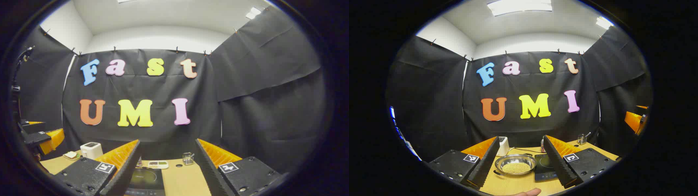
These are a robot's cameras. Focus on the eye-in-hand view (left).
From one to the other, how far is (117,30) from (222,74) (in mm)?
2686

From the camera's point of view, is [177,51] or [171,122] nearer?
[171,122]

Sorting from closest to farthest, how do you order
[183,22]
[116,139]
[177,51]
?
1. [116,139]
2. [177,51]
3. [183,22]

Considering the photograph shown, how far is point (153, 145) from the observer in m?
0.94

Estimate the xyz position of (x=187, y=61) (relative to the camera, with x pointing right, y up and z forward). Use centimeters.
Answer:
(17.0, 54.3, 129.5)

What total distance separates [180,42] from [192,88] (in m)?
1.38

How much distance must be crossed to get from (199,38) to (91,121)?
2.66m

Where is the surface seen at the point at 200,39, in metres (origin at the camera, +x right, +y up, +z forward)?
(0.613, 1.530, 2.044)

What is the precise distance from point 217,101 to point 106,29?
310.7 centimetres

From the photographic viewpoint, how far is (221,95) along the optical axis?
1.08m

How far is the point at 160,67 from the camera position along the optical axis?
1225 mm

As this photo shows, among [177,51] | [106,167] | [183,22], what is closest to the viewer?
[106,167]

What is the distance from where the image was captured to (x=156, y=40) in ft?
5.96

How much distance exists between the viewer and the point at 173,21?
2.01 m

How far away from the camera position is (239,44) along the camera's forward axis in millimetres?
808

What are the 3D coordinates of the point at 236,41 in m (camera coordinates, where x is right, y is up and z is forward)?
(0.690, 0.695, 0.846)

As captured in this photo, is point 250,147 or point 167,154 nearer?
point 250,147

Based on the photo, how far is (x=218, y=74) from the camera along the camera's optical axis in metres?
1.16

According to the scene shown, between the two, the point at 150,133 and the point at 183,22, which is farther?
the point at 183,22

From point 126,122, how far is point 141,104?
273 millimetres

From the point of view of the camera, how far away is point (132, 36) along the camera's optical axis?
180.6 centimetres

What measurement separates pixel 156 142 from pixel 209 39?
8.777ft

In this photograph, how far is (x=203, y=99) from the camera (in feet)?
3.68
